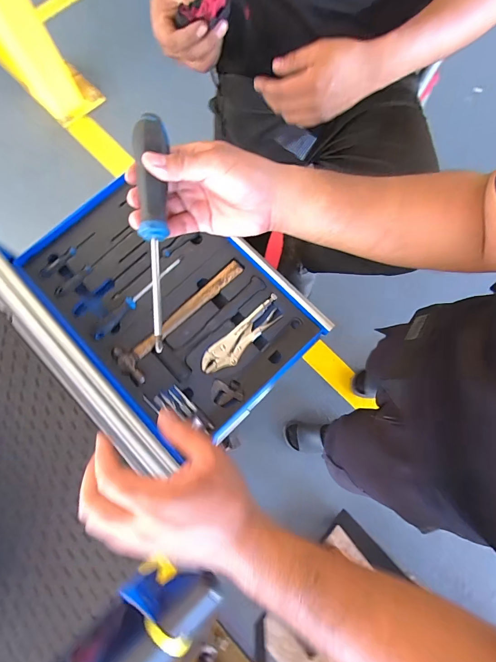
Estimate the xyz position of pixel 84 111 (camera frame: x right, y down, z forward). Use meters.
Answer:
(-0.826, -1.110, 1.769)

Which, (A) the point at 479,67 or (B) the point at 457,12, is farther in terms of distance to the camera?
(A) the point at 479,67

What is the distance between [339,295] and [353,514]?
31.03 inches

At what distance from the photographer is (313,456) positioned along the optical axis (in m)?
1.307

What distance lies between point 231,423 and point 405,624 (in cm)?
47.0

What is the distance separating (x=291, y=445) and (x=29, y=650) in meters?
1.052

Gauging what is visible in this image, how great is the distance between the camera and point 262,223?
348 millimetres

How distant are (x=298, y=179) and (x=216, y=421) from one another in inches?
20.11

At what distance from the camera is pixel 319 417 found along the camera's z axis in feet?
4.441

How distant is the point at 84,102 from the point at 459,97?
5.447 feet

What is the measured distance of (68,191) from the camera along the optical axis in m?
1.912

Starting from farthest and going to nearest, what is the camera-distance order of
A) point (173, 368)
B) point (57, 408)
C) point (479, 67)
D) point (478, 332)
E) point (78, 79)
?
point (78, 79) > point (479, 67) > point (173, 368) > point (57, 408) > point (478, 332)

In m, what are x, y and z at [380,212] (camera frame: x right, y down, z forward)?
(0.132, -0.118, 0.349)

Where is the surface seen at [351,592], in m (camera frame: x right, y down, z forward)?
(0.077, 0.195, 0.261)

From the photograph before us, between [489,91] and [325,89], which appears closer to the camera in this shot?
[325,89]

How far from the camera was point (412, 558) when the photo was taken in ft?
3.759

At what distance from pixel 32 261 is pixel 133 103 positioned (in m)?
0.664

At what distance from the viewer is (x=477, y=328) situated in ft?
1.238

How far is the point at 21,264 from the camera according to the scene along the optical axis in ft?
2.663

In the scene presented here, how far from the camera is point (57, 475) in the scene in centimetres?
39.2

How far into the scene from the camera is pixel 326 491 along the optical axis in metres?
1.293

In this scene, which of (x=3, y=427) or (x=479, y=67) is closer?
(x=3, y=427)

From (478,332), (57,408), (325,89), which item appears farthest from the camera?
(325,89)
